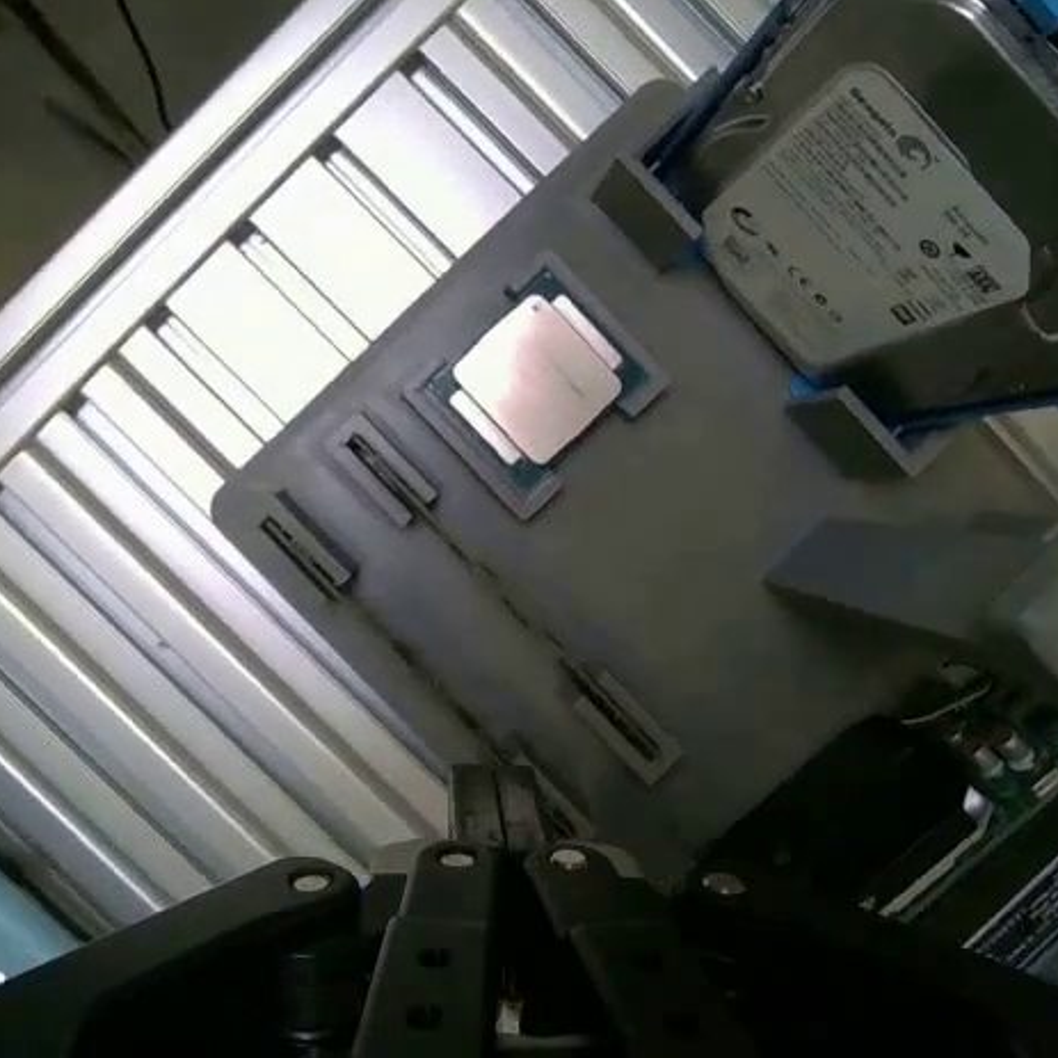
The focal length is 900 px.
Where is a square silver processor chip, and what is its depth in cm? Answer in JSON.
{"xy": [540, 378], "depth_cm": 27.8}
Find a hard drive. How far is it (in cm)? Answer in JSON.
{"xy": [924, 202], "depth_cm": 18.7}
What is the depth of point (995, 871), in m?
0.292
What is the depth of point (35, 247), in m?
1.121
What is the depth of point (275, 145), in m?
0.294
